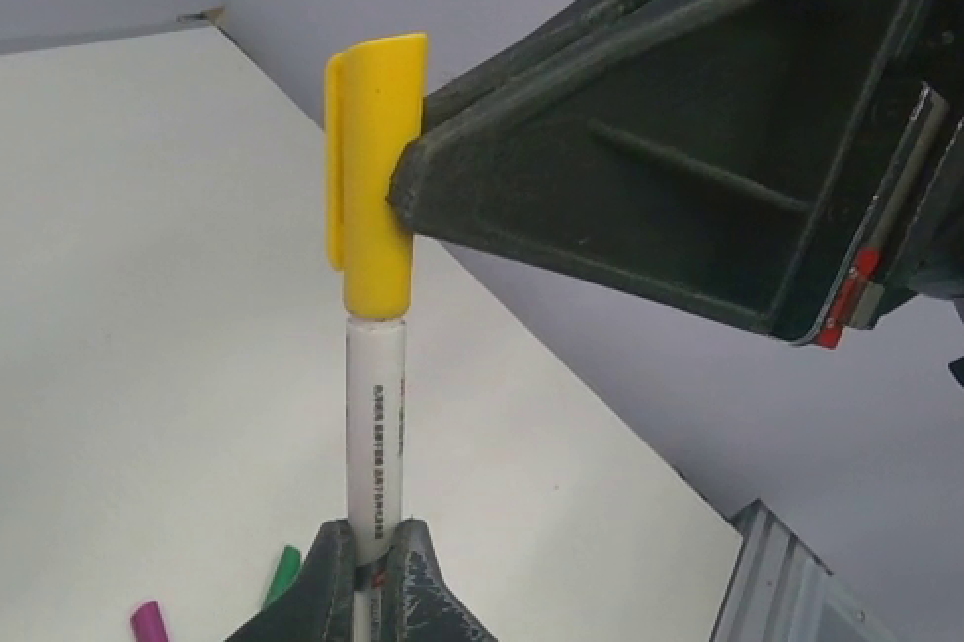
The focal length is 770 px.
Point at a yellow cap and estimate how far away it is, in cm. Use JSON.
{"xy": [374, 95], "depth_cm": 10.7}
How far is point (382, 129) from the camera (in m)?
0.109
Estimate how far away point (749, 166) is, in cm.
14.1
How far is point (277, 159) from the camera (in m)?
0.670
